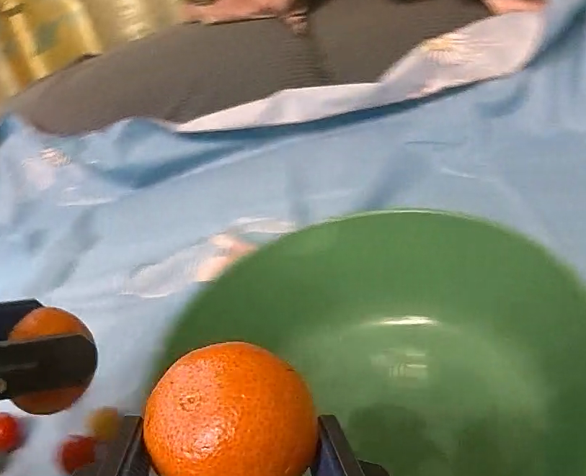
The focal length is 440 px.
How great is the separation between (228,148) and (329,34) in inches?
8.56

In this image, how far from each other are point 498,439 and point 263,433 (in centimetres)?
15.9

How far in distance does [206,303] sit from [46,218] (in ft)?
1.522

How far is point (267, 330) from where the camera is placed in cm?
25.3

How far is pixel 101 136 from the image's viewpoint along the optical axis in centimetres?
55.1

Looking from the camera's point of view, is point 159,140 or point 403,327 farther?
point 159,140

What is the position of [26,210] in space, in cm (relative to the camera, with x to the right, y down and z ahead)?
(-38.3, -5.3, 56.4)

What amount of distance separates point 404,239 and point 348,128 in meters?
0.343

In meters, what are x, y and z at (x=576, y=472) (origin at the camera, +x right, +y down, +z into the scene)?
(0.108, 0.078, 0.121)

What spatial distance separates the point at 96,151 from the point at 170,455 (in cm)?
55.1

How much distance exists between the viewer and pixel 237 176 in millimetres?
531

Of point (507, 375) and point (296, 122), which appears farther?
point (296, 122)

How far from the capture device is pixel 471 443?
19.4cm

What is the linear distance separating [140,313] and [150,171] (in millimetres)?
300

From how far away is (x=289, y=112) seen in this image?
57.4 centimetres

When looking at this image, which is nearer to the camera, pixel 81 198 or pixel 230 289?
pixel 230 289

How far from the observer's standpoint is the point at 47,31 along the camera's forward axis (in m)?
0.872

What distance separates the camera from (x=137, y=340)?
0.322 metres

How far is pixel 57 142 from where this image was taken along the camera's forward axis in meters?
0.540

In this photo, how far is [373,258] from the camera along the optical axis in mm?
258

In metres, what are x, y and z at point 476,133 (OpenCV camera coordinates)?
(0.202, -0.119, 0.451)

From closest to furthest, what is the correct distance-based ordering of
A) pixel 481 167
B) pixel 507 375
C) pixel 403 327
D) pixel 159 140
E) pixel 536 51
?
pixel 507 375 → pixel 403 327 → pixel 481 167 → pixel 536 51 → pixel 159 140

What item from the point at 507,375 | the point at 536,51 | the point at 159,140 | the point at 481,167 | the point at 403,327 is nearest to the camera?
the point at 507,375
